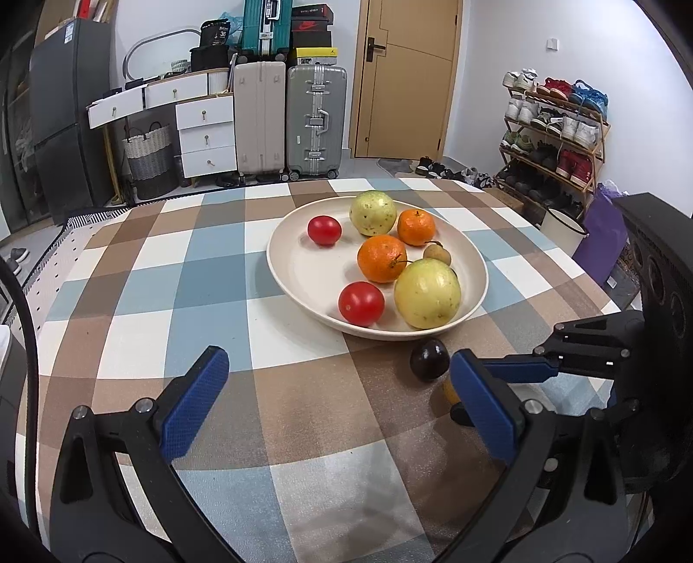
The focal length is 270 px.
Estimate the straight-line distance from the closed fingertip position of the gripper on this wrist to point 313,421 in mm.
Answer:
53

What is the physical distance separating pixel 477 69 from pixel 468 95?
26.8 cm

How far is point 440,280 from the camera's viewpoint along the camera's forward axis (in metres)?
0.162

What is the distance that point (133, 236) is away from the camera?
0.863 ft

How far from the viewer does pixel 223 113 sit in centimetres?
119.2

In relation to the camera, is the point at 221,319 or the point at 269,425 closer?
the point at 269,425

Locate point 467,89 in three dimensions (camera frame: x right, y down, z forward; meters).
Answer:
(1.108, -1.566, 1.701)

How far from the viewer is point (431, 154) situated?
2199 millimetres

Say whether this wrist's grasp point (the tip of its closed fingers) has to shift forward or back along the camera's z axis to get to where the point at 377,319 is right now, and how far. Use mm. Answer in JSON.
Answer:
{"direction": "forward", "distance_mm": 51}

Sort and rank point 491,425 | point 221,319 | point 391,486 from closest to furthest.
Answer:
point 491,425 → point 391,486 → point 221,319

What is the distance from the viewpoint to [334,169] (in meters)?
1.588

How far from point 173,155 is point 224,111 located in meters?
0.469

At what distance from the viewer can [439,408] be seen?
0.469ft

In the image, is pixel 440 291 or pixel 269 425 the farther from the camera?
pixel 440 291

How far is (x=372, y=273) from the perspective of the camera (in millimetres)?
209

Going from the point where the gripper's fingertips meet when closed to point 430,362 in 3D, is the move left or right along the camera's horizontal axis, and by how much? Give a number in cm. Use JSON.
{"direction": "right", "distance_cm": 5.5}

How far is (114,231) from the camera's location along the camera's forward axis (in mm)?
269

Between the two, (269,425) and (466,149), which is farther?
(466,149)

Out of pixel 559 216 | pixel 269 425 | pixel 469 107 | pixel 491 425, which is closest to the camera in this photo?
pixel 491 425

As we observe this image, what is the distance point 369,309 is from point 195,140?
1575 millimetres

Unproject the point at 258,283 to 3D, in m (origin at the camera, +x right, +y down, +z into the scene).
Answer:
(-0.068, 0.010, 0.220)

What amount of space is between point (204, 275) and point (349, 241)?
14.6cm

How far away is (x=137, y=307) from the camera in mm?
182

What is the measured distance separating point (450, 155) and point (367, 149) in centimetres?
81.9

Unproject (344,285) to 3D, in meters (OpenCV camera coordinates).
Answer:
(0.004, 0.012, 0.222)

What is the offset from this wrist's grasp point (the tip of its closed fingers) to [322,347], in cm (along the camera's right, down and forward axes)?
(-1.1, 1.7, 4.5)

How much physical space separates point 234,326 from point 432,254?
17.6 cm
